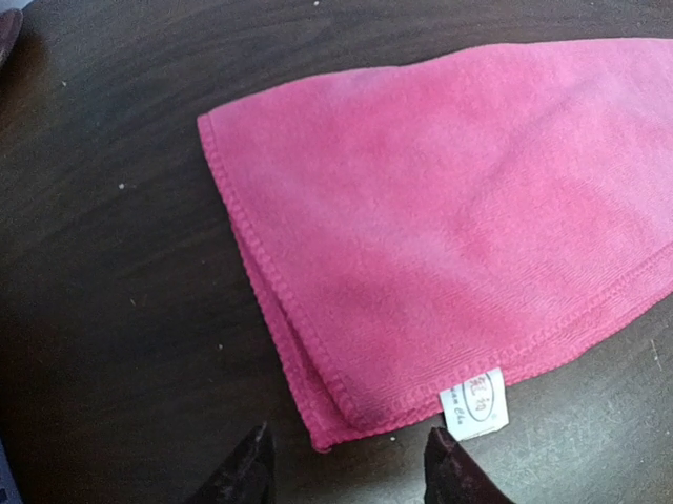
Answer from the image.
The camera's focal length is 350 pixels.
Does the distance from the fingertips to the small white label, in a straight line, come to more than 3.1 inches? No.
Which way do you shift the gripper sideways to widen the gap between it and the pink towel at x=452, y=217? Left.
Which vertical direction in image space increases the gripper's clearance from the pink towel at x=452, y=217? Down.
